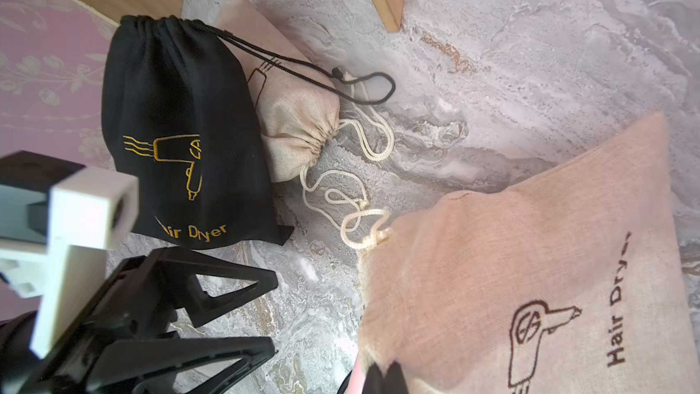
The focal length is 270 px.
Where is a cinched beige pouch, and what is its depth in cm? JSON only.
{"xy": [294, 119], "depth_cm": 27.8}
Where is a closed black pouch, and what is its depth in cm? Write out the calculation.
Pixel: (178, 131)
Endpoints: (113, 158), (256, 113)
Size in the image = sqrt((256 - 113)^2 + (158 - 113)^2) = 150 px
Physical size ≈ 13.7 cm
Depth = focal length * physical size / size in the image = 270 * 13.7 / 150 = 24.7 cm
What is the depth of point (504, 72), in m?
0.257
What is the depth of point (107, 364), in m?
0.131
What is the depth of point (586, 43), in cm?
23.5
